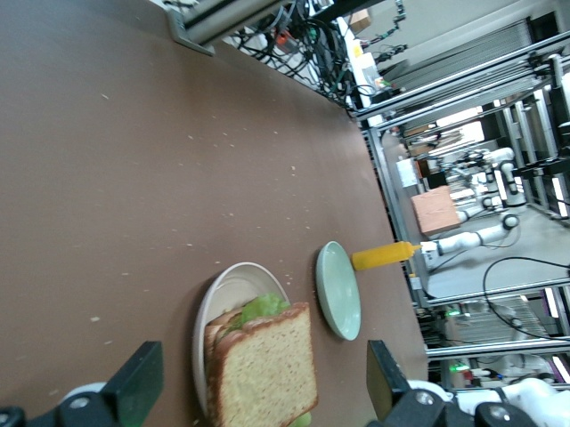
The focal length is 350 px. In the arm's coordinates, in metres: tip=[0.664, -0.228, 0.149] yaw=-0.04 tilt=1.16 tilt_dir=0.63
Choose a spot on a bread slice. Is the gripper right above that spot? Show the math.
Bread slice: pixel (262, 382)
Going straight down, the gripper lands at: (71, 368)
Offset right in the image ≈ 0.156 m
Offset up in the image ≈ -0.002 m
Image right, in the arm's axes = (cos(yaw), sin(yaw)) = (cos(-0.04), sin(-0.04)) = (0.999, -0.040)
Image up, in the arm's axes = (-sin(yaw), cos(yaw)) = (0.040, 0.999)
Move = offset right × image right + offset up × image up = 0.156 × (0.999, -0.040) + (-0.002) × (0.040, 0.999) = (0.156, -0.008) m
New position = tip + move = (0.664, -0.228) + (0.156, -0.008) = (0.820, -0.236) m
Length of the move = √(0.156² + (-0.008)²) = 0.156 m
Lined up (within 0.02 m)? 0.156 ≥ 0.02, so no
